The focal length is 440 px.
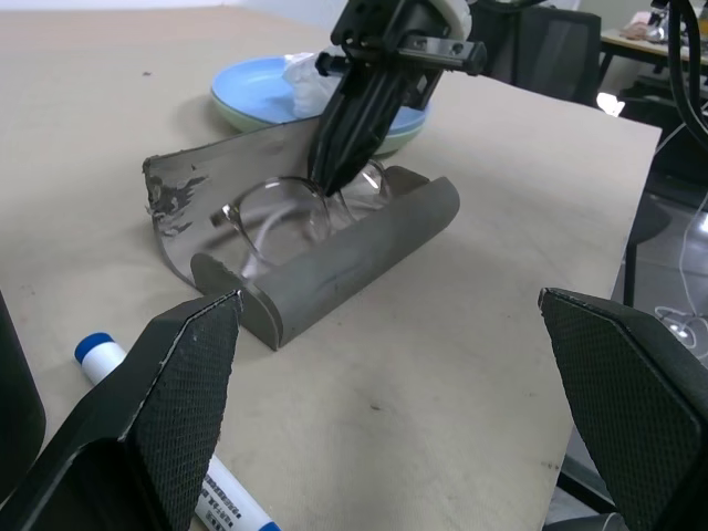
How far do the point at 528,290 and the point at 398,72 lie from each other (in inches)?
5.18

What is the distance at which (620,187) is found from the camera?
0.38 meters

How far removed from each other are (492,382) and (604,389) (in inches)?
4.05

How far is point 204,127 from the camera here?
356mm

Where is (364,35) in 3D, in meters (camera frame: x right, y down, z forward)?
(0.003, -0.116, 0.214)

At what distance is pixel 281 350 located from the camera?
17.5cm

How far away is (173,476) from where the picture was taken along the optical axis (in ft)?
0.21

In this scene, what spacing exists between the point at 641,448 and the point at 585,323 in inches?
0.94

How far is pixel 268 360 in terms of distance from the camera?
0.559 feet

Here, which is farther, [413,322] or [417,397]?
[413,322]

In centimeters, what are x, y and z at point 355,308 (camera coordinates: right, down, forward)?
(-0.1, 1.8, 20.1)

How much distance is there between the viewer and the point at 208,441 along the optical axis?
3.22 inches

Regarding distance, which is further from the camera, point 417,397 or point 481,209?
point 481,209

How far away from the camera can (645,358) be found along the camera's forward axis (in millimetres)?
66

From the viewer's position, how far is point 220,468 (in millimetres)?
129

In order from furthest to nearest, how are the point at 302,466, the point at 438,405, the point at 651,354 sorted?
the point at 438,405, the point at 302,466, the point at 651,354

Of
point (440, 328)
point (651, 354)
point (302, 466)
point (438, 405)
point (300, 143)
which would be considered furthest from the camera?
point (300, 143)

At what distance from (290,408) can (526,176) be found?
296 millimetres

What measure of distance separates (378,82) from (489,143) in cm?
23.2

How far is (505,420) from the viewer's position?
6.32 inches

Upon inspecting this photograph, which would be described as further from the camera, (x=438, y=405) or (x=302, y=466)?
(x=438, y=405)

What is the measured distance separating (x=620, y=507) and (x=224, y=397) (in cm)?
7.5

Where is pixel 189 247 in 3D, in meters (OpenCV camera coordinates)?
(-0.082, -0.011, 0.213)
